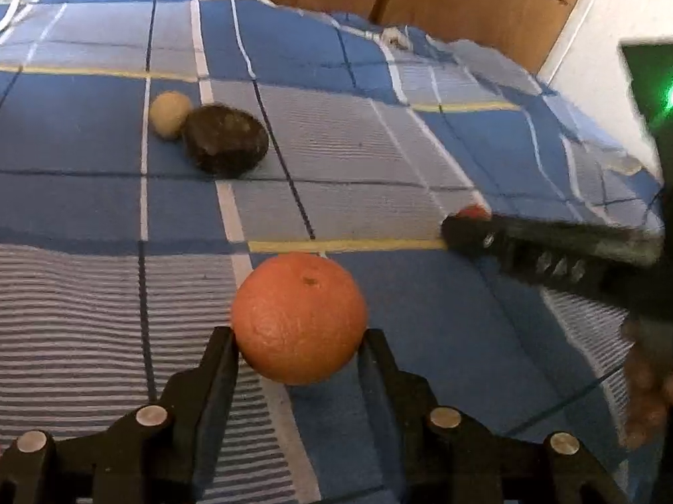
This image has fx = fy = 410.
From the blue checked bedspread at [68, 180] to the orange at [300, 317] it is 0.14m.
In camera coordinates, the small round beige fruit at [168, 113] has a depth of 0.20m.
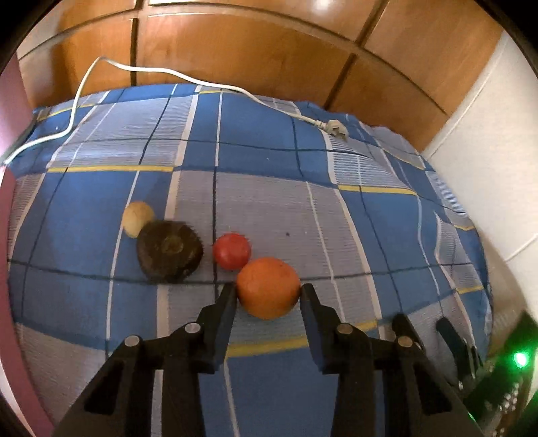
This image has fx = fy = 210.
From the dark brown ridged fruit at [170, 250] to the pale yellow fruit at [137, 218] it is 0.03m.
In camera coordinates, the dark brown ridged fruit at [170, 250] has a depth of 0.11m.
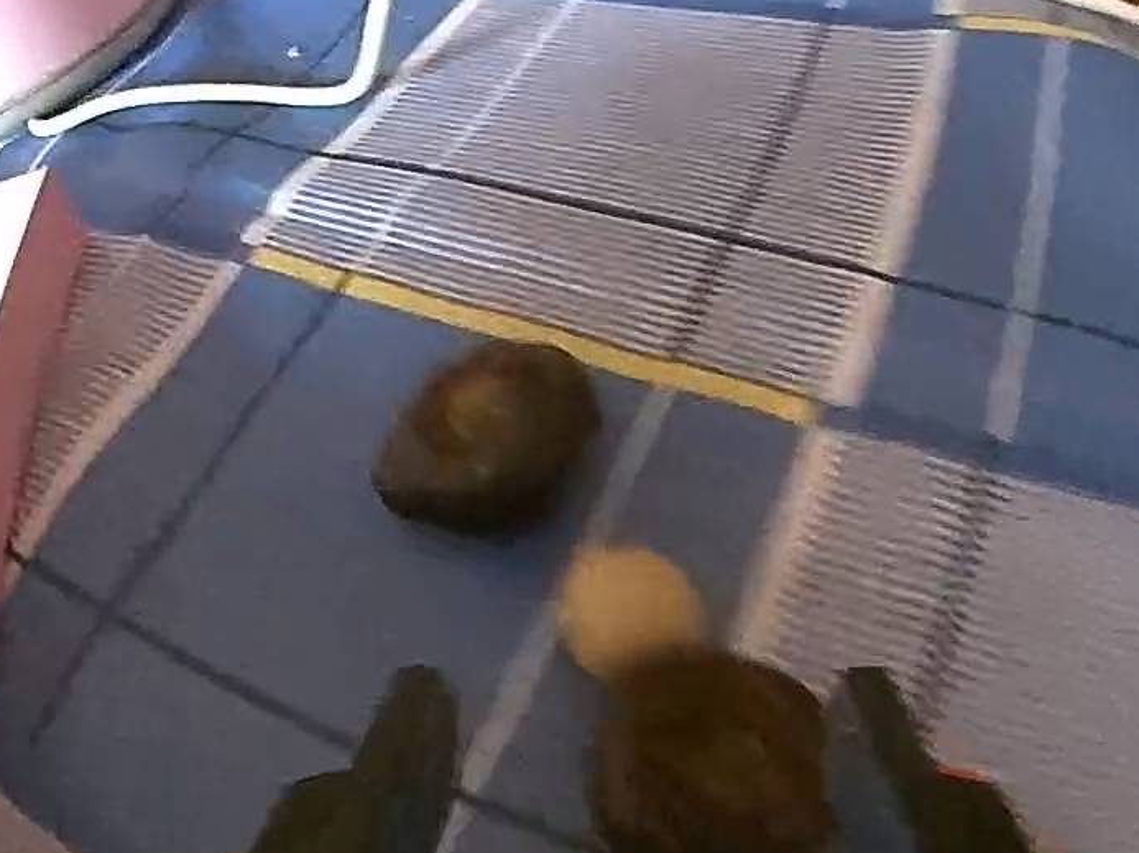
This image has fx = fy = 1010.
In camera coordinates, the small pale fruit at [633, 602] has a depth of 0.18m.
